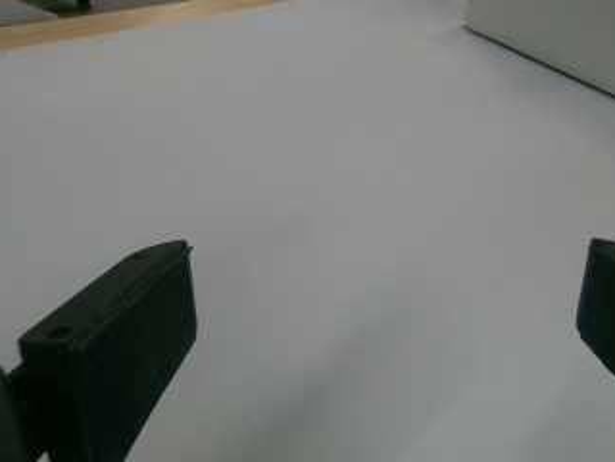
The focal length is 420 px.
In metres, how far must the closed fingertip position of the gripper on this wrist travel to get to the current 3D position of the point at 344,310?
0.072

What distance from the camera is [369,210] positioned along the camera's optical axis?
224mm

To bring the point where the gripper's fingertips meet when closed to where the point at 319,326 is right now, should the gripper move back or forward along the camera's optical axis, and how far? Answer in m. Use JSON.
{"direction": "forward", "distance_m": 0.062}

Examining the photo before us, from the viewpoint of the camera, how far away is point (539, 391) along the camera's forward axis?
0.156 metres

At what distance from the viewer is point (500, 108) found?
1.018 ft

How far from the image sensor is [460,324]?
0.177 m

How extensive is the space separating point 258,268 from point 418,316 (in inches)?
2.94

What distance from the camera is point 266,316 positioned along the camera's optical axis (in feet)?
0.577

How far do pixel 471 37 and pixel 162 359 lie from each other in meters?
0.436

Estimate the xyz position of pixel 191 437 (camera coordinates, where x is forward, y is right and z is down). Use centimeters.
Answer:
(14.2, -3.9, 6.9)

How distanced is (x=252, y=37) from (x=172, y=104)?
125mm

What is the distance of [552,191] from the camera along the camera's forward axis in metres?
0.244

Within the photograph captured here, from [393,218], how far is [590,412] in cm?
12.1

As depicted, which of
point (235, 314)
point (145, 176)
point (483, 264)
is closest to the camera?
point (235, 314)

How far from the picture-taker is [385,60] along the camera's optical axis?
1.158 ft

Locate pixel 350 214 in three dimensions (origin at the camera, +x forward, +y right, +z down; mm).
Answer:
(221, 23, -9)

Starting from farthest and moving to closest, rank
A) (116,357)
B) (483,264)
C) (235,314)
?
(483,264) > (235,314) > (116,357)

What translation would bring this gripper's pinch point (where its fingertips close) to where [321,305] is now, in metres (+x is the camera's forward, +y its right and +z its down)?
(0.069, -0.013, 0.024)

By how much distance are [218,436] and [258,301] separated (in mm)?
55

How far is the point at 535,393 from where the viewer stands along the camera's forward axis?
0.511ft

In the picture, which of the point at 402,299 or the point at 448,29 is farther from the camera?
the point at 448,29

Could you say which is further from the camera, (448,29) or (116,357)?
(448,29)

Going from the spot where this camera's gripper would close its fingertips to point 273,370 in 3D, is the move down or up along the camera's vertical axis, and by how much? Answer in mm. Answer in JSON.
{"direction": "down", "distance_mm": 45}

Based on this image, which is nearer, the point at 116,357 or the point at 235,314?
the point at 116,357

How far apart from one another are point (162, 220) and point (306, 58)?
205 millimetres

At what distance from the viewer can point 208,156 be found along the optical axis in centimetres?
24.8

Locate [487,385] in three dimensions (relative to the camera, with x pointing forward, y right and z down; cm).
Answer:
(15.8, 7.1, 6.1)
